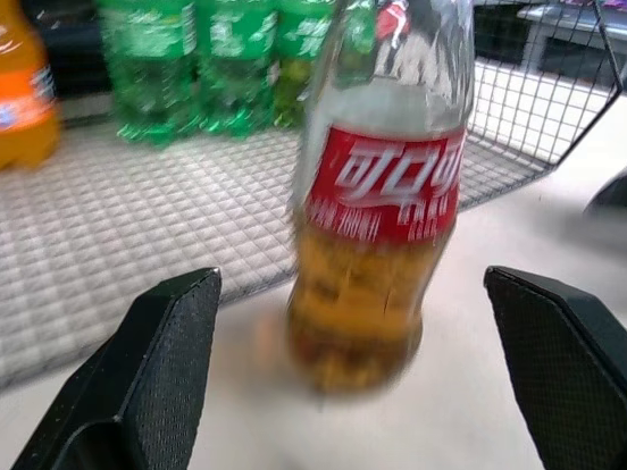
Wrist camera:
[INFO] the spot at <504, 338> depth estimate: 3.7 in
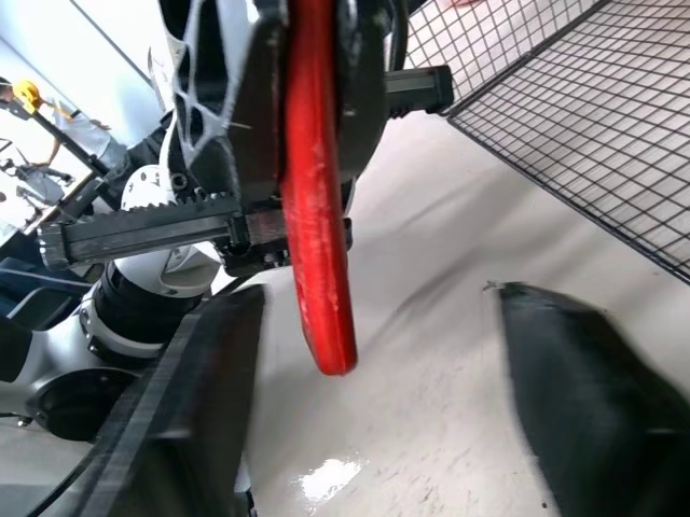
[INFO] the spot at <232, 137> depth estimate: 2.4 in
